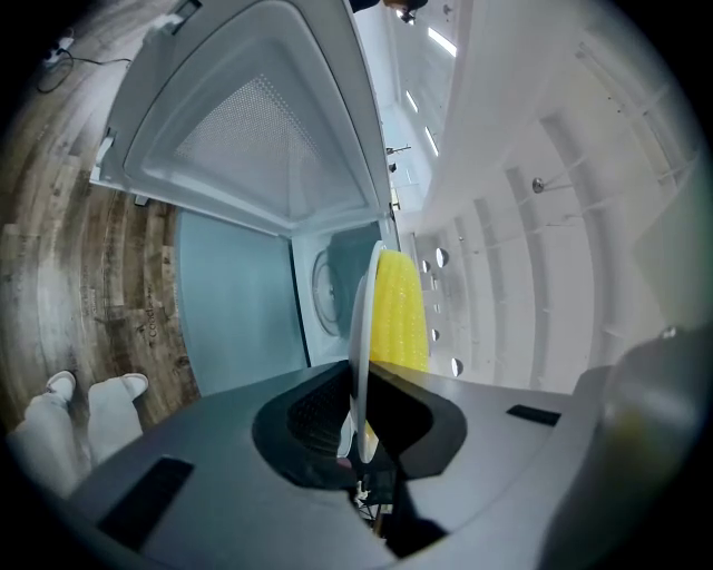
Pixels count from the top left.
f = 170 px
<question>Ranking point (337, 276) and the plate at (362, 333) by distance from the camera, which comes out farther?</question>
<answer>Point (337, 276).</answer>
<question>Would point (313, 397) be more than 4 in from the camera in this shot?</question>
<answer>No.</answer>
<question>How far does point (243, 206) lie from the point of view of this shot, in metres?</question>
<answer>~0.199 m.</answer>
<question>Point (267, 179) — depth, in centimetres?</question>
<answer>~16.4 cm.</answer>
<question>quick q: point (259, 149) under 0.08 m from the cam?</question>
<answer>No.</answer>
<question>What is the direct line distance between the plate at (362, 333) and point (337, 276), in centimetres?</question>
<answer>~43.3 cm.</answer>
